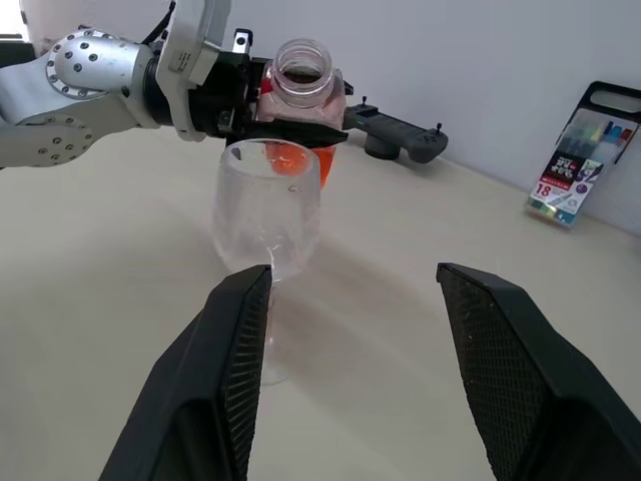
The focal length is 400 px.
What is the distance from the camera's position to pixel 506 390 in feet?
0.224

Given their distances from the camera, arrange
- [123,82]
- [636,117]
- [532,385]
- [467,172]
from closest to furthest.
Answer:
[532,385] < [123,82] < [636,117] < [467,172]

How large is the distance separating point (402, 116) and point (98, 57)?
60.0 cm

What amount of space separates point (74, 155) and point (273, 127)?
0.166 m

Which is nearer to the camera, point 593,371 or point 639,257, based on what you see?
point 593,371

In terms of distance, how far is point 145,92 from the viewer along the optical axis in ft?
0.960

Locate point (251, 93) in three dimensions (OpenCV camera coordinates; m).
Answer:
(-0.049, -0.111, 0.295)

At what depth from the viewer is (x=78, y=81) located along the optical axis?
280 mm

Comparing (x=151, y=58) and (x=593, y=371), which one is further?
(x=151, y=58)

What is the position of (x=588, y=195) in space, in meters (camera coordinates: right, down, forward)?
(0.376, -0.062, 0.539)

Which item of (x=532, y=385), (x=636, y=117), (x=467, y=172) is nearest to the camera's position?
(x=532, y=385)

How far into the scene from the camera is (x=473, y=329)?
0.083 meters

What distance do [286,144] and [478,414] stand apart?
0.702ft

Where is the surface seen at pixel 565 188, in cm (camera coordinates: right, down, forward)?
(35.2, -7.3, 55.1)

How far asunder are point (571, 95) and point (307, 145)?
501mm

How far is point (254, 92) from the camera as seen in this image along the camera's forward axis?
295 mm

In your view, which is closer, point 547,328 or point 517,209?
point 547,328

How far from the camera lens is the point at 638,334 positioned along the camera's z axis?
39.7 cm

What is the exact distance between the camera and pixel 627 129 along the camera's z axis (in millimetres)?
528

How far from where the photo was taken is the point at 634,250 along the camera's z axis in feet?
1.788

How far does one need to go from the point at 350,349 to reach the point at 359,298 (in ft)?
0.220

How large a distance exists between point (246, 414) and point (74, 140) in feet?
1.014

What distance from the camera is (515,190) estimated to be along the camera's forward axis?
65.7cm
